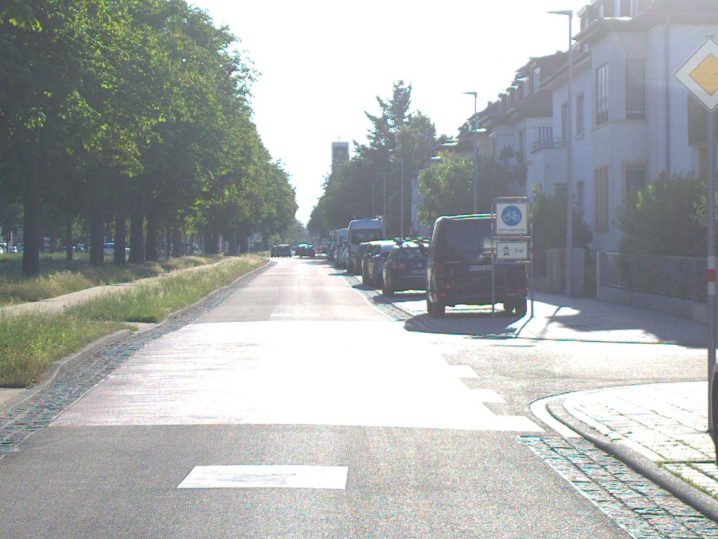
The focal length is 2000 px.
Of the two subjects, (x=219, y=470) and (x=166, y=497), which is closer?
(x=166, y=497)

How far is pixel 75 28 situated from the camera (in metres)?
42.1

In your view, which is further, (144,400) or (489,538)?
(144,400)

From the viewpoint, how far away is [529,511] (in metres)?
11.0

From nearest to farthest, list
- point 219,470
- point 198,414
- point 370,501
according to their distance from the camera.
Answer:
point 370,501 → point 219,470 → point 198,414

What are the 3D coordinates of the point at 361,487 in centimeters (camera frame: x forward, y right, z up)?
(1198, 2, -129)

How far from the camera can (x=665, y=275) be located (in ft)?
130

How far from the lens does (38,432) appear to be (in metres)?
15.4

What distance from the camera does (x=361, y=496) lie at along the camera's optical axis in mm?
11380

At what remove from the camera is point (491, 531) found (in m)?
10.2

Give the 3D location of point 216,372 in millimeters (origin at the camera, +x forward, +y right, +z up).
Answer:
(22021, -1568, -1118)

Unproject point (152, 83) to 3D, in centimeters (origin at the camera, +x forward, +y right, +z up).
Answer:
(5133, -532, 473)

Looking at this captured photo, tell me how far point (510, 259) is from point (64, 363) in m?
16.8

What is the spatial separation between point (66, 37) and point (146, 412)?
86.7ft

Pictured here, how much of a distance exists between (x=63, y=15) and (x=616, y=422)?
89.2ft

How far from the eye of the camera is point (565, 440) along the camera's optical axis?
15.6 meters

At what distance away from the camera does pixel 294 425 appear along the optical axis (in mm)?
15989

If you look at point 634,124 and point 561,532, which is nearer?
point 561,532

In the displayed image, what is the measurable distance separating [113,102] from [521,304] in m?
14.7

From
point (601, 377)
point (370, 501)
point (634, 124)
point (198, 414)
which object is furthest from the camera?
point (634, 124)

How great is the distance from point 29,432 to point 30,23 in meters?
27.5

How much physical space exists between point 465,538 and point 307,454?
13.7 feet

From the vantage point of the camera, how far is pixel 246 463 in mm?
13090
